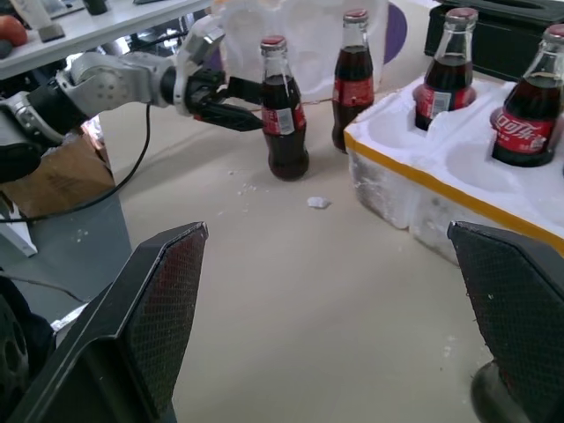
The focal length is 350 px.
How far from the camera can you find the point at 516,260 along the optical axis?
0.236 ft

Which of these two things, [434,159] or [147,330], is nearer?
[147,330]

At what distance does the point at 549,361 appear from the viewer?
0.063 m

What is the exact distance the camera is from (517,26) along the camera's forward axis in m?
0.522

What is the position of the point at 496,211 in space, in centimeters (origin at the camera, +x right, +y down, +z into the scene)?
(16.8, 0.1, 26.6)

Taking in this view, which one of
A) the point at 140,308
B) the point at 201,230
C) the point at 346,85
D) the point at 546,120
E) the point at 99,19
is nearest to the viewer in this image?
the point at 140,308

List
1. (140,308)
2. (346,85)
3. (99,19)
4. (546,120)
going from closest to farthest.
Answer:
(140,308), (546,120), (346,85), (99,19)

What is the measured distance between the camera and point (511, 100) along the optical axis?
12.46 inches

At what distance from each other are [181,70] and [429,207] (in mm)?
316

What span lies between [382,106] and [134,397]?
0.384 meters

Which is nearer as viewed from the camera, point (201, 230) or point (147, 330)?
point (147, 330)

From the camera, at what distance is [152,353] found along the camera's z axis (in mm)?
64

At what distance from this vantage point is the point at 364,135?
0.356 meters

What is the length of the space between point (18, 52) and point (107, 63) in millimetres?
972

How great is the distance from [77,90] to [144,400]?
0.428m

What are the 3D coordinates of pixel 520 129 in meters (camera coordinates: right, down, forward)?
(0.221, -0.075, 0.314)

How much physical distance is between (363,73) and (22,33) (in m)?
1.241

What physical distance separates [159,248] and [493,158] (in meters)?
0.362

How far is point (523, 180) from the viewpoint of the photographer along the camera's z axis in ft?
1.028

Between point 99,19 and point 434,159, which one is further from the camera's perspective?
point 99,19

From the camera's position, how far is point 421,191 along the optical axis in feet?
1.026

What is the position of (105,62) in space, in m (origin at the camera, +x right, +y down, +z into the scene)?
(-0.201, -0.173, 0.398)

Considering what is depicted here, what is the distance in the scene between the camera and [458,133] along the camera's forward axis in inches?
13.53
